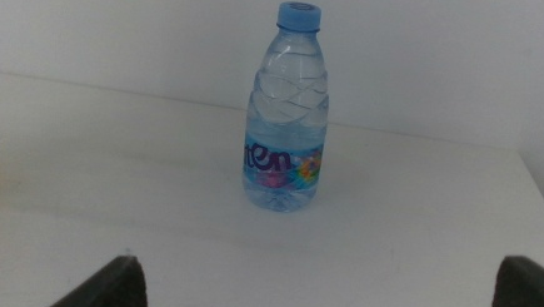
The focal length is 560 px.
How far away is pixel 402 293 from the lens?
1.325 feet

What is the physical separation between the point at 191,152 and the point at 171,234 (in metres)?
0.136

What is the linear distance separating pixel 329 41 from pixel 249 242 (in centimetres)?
27.0

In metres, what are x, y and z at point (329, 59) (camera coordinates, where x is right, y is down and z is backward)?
(0.063, -0.103, -0.619)

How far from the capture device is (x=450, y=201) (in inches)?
20.84

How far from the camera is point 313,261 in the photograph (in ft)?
1.392

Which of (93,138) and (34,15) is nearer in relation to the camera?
(93,138)

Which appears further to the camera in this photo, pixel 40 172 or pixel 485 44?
pixel 485 44

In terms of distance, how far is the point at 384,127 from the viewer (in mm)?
646

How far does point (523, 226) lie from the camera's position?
507mm

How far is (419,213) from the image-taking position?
0.502m

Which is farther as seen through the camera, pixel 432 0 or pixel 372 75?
pixel 372 75

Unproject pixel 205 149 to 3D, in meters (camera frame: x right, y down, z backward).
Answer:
(-0.065, -0.004, -0.560)

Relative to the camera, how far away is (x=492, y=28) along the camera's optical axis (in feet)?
1.900

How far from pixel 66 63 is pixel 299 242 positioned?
38.3 centimetres

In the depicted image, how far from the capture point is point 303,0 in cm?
59.4

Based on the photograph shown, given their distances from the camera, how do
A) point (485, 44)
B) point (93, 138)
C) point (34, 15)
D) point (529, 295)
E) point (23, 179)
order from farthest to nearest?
point (34, 15)
point (485, 44)
point (93, 138)
point (23, 179)
point (529, 295)

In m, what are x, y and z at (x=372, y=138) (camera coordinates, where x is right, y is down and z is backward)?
(0.112, -0.017, -0.630)

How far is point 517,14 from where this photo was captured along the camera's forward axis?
1.869ft

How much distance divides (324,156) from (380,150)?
7.0cm

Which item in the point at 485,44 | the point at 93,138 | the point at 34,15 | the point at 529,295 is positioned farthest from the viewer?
the point at 34,15

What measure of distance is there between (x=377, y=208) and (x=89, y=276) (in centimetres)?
24.8

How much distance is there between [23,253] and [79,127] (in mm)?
200
